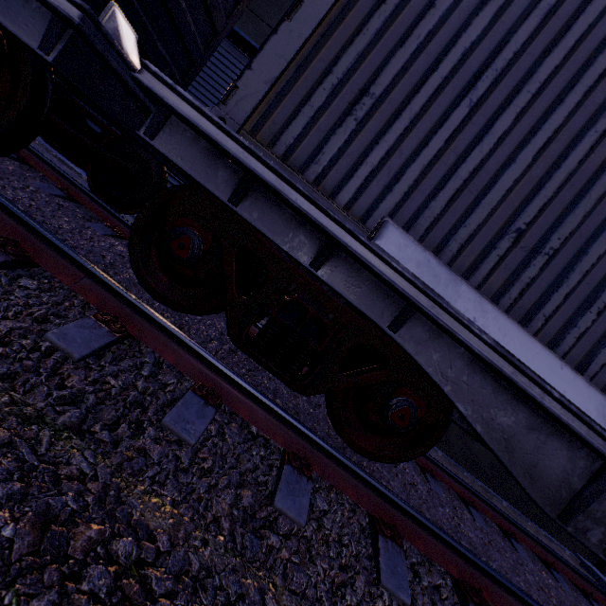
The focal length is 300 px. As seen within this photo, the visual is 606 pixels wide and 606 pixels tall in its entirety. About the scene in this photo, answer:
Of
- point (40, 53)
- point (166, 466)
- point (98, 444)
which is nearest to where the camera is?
point (98, 444)

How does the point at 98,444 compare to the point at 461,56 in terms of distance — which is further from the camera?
the point at 461,56

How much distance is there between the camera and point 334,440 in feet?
9.77

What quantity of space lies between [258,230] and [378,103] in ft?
4.03

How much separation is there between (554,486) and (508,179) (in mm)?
2269

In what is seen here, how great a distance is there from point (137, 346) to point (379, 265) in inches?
66.8

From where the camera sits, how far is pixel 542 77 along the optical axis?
6.95 feet

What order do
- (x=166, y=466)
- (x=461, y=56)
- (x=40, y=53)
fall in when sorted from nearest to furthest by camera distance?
(x=166, y=466)
(x=40, y=53)
(x=461, y=56)

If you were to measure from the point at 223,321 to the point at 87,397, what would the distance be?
249 centimetres

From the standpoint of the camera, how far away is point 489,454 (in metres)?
7.28

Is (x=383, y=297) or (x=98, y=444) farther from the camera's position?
(x=383, y=297)

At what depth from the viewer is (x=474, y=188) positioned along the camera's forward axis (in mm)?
2193

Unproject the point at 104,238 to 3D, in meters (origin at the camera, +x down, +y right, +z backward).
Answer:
(-0.77, -2.34, -3.58)

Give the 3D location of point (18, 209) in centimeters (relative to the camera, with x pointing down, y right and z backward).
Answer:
(-62, -189, -201)

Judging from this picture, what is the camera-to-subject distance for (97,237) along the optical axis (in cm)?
342

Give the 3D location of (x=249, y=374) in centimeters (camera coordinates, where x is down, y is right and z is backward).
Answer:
(70, -52, -296)

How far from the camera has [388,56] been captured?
2109 millimetres

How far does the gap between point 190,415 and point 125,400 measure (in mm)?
356

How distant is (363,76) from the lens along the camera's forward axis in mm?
2129

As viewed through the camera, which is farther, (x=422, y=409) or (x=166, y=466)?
(x=422, y=409)

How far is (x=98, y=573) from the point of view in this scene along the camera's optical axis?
92 cm

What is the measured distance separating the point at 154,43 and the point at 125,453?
4.51 meters

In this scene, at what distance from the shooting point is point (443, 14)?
2.08 meters
